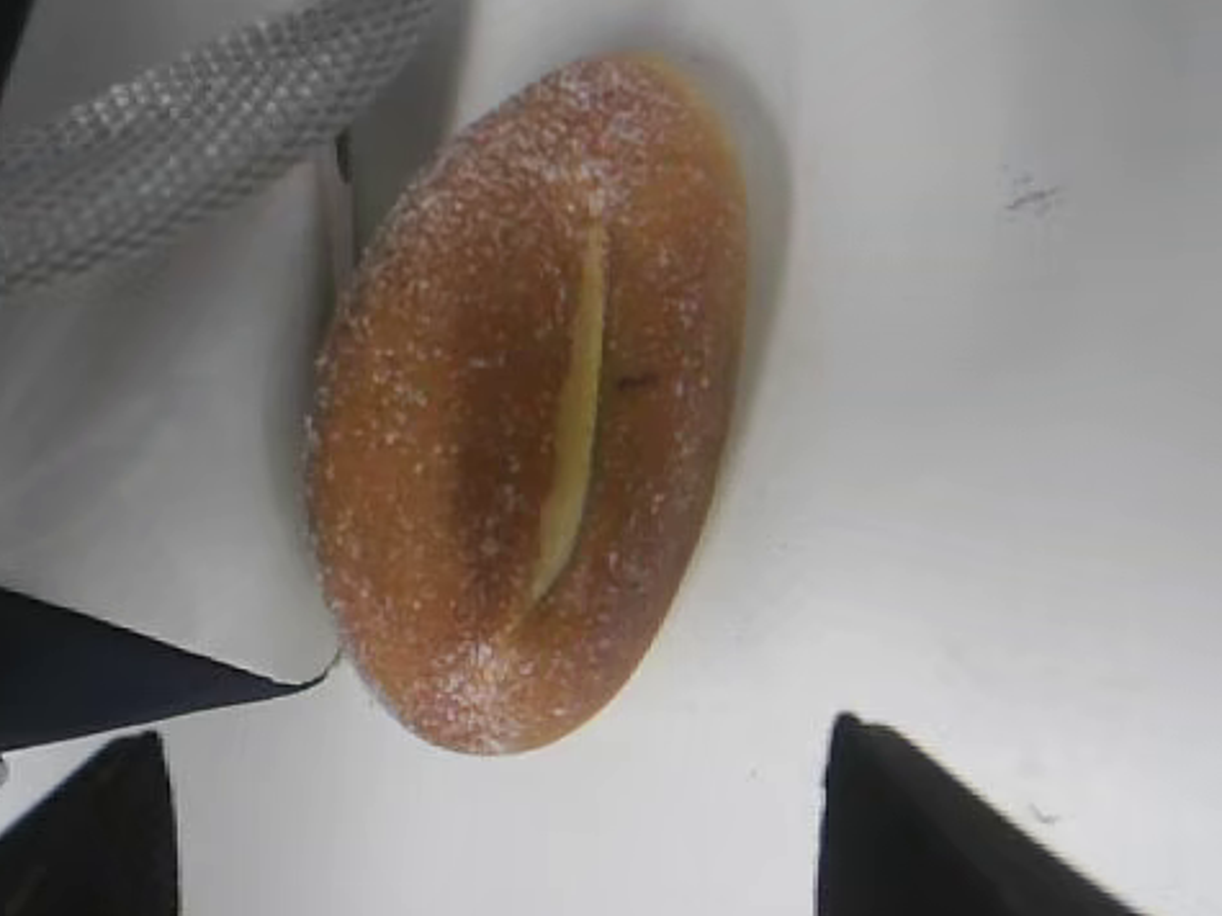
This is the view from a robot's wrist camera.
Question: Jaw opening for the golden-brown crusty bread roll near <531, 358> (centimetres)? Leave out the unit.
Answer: 6.3

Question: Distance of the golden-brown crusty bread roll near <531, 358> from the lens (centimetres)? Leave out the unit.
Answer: 18.0

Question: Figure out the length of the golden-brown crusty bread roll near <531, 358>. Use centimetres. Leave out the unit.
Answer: 11.1

